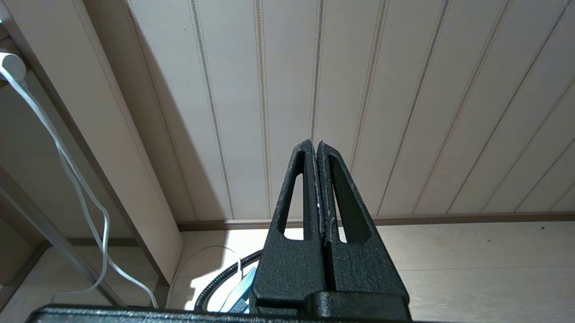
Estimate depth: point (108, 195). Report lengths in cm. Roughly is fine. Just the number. 64
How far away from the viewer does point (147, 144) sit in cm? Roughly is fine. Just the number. 76
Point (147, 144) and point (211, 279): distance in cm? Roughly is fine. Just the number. 43
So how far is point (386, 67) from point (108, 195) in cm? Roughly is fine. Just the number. 66
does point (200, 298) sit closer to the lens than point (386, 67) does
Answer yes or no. No
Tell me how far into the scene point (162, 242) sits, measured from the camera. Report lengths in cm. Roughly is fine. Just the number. 80
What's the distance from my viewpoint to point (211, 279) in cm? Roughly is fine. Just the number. 85
